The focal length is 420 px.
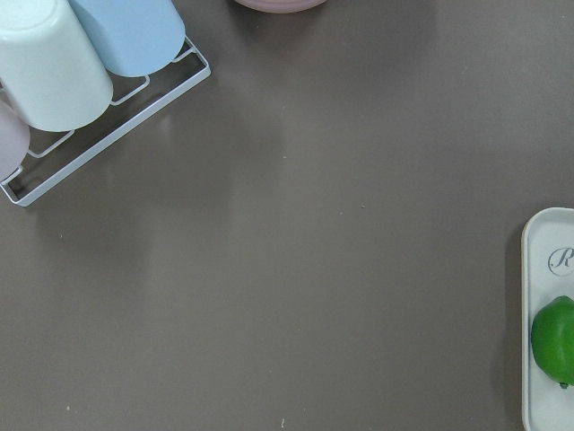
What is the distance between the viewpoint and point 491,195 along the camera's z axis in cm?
40.4

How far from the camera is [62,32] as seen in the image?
0.269 m

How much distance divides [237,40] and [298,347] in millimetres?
311

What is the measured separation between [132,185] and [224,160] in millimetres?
92

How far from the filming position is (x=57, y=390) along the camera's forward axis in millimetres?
365

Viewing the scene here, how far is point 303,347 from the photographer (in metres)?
0.374

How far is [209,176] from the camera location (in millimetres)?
404

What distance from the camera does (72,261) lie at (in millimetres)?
387

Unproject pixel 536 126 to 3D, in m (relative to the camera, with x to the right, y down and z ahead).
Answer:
(0.251, -0.092, 0.418)

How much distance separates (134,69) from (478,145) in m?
0.324

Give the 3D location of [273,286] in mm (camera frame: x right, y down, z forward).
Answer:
(-12, 63, 385)

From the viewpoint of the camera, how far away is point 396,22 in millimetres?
439

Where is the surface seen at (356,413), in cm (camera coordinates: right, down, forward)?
(6.0, 17.1, 36.4)

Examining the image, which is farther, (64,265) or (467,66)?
(467,66)

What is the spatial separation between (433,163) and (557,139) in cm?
12.9

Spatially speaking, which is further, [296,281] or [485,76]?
[485,76]

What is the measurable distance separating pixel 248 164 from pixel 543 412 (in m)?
0.347

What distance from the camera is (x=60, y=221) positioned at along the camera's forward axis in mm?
394

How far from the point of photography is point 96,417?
0.361 metres

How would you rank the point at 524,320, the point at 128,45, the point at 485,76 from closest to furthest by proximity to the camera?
1. the point at 128,45
2. the point at 524,320
3. the point at 485,76

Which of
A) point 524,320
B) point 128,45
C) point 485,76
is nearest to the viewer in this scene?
point 128,45

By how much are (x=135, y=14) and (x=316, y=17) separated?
0.210 metres

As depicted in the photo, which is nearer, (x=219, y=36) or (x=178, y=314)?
(x=178, y=314)
